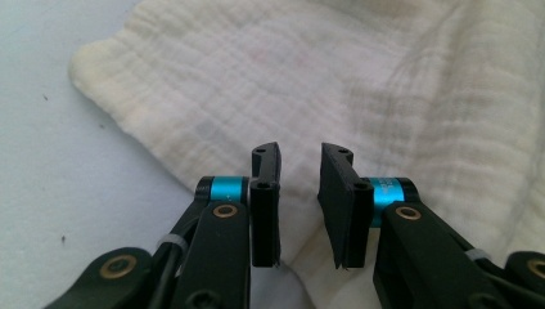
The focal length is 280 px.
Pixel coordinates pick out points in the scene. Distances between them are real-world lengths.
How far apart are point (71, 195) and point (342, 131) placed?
10.7 centimetres

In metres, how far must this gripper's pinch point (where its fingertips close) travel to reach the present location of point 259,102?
0.037

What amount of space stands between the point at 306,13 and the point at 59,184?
147 mm

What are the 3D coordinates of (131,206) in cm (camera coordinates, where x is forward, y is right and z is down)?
(10.5, -5.3, 2.0)

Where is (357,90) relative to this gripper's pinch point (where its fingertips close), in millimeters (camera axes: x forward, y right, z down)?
(9, 27, -34)

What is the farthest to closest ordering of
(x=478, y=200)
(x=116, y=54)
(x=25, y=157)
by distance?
(x=116, y=54) → (x=25, y=157) → (x=478, y=200)

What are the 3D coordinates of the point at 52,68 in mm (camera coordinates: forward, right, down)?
(133, -105, -41)

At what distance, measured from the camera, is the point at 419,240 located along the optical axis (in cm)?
6.0

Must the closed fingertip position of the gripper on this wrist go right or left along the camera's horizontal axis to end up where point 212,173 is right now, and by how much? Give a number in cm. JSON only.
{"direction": "left", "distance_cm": 3.1}

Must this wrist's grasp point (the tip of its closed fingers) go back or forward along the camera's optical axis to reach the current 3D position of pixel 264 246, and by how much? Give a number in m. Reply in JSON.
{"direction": "back", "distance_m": 0.039}

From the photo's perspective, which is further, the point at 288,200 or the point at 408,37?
the point at 408,37

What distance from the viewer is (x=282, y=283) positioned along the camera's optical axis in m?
0.095

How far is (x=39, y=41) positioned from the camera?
0.140m

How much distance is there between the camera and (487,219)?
88mm

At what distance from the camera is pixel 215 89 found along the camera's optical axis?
12.9 centimetres

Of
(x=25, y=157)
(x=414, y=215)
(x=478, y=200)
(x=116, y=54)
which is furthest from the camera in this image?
(x=116, y=54)

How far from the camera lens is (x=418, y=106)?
11.3 cm

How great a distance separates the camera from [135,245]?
9.9cm

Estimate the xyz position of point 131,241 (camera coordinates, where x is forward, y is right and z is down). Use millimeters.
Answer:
(99, -50, 31)

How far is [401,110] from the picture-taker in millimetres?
113

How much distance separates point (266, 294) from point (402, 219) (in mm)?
53

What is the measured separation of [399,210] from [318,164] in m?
0.036

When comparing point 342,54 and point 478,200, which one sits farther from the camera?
point 342,54

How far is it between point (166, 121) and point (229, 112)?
29 mm

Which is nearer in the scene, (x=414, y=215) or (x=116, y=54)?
(x=414, y=215)

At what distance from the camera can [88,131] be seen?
0.118 metres

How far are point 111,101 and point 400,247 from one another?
12.7cm
